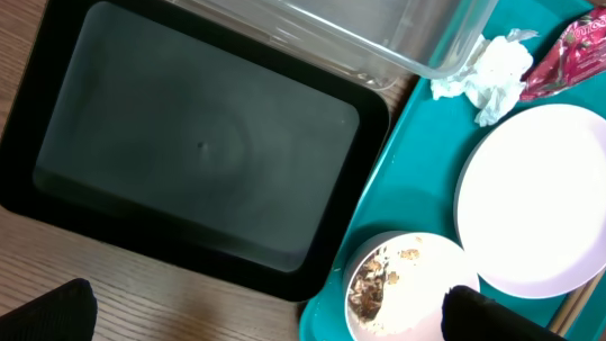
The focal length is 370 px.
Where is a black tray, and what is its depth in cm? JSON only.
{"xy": [191, 160], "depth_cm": 31.7}
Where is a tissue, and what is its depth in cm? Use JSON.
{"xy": [493, 69], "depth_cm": 31.1}
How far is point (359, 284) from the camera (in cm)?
32.2
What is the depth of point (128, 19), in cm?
29.7
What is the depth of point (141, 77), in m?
0.304
